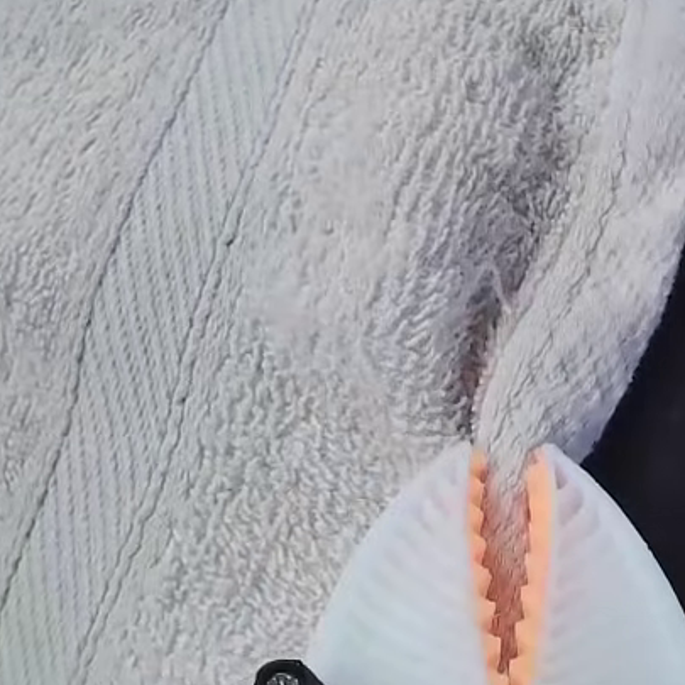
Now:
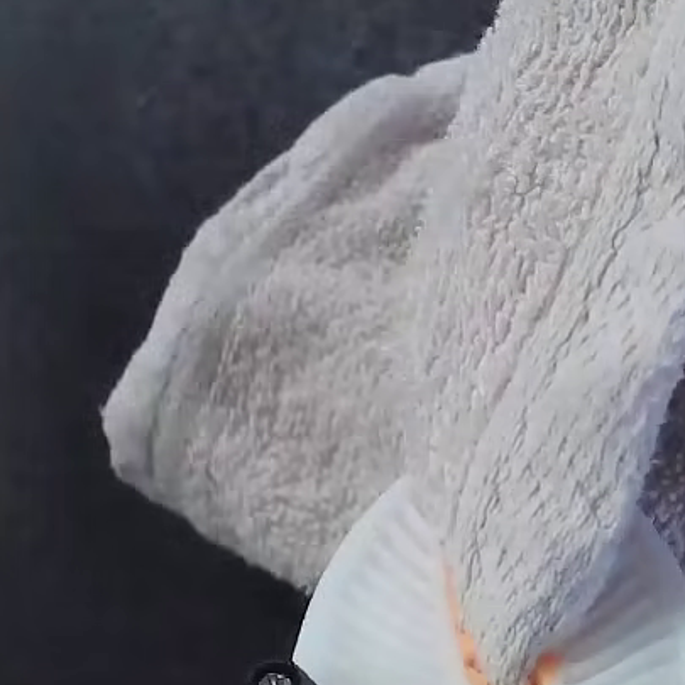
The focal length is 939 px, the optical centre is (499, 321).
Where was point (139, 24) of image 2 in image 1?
out of view
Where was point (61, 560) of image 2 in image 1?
out of view
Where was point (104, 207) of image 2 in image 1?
out of view
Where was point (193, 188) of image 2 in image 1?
out of view
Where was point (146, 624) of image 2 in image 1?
out of view
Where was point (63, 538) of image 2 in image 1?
out of view
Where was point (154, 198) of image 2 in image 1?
out of view
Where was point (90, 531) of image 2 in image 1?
out of view
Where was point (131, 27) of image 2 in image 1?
out of view
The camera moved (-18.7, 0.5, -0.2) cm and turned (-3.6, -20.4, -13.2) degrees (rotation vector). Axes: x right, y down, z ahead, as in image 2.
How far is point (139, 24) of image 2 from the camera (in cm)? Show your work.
Same point in image 1: out of view, so can't triangulate
Depth ≈ 26.7 cm
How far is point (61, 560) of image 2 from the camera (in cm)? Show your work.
Same point in image 1: out of view, so can't triangulate
Depth ≈ 21.6 cm
